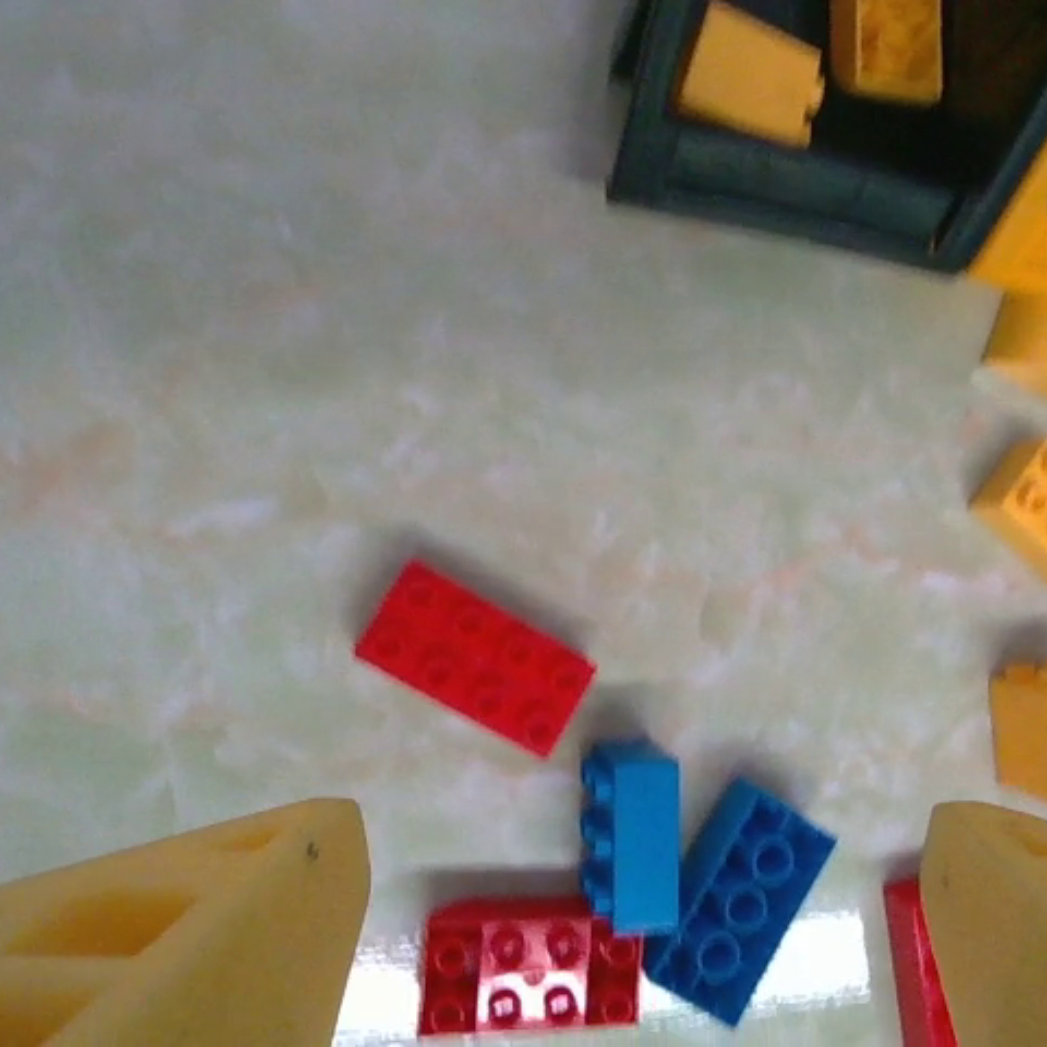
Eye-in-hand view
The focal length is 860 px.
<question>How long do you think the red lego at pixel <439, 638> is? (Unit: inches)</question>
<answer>2.5</answer>
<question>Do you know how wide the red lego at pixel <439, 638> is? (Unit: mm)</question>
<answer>30</answer>
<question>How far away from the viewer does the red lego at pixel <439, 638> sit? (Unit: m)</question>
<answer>0.241</answer>
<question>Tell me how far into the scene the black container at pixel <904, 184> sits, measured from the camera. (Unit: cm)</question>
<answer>25.7</answer>
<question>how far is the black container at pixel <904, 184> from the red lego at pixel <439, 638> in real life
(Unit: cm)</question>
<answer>19.2</answer>
